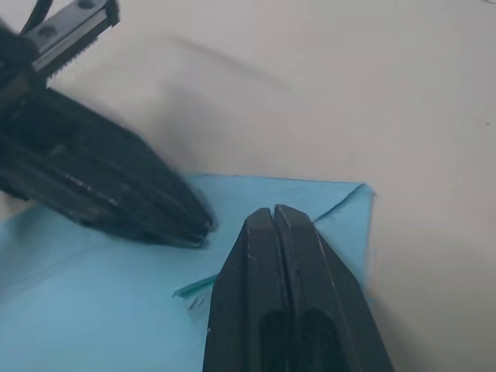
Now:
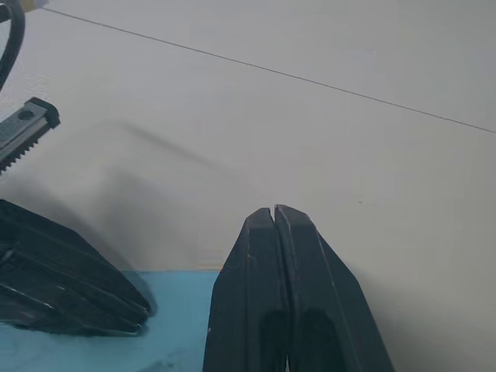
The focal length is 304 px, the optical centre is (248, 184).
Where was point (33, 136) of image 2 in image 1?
[93, 31]
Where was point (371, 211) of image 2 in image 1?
[468, 144]
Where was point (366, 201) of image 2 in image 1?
[462, 133]
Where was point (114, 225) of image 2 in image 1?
[169, 142]
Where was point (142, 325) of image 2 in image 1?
[204, 237]
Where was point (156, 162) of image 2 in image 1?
[213, 81]
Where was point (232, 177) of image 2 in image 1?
[299, 99]
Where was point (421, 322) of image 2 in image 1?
out of view
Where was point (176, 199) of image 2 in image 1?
[235, 120]
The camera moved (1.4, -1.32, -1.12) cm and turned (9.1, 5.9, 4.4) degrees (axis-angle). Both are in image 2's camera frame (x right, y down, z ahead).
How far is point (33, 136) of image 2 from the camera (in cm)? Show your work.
Same point in image 1: (93, 31)
Lens distortion: small
Without the rotation = (93, 31) rotated by (-9.1, -5.9, -4.4) degrees = (53, 93)
Disparity in y = 93 − 136 = -43 px
Pixels from centre = 93 − 184 = -91 px
Depth = (focal length × move down − pixels from centre × move ahead) ÷ disparity = (304 × (-1.32) − (-91) × (-1.12)) ÷ (-43) = (-401.28 − 101.92) ÷ (-43) = -503.2 ÷ (-43) = 11.7 cm
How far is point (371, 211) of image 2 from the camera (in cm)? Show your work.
Same point in image 1: (468, 144)
Lens distortion: small
Without the rotation = (468, 144) rotated by (-9.1, -5.9, -4.4) degrees = (420, 179)
Disparity in x = 420 − 371 = 49 px
Pixels from centre = 420 − 248 = 172 px
Depth = (focal length × move right − pixels from centre × move ahead) ÷ disparity = (304 × 1.4 − 172 × (-1.12)) ÷ 49 = (425.6 − (-192.64)) ÷ 49 = 618.24 ÷ 49 = 12.6 cm
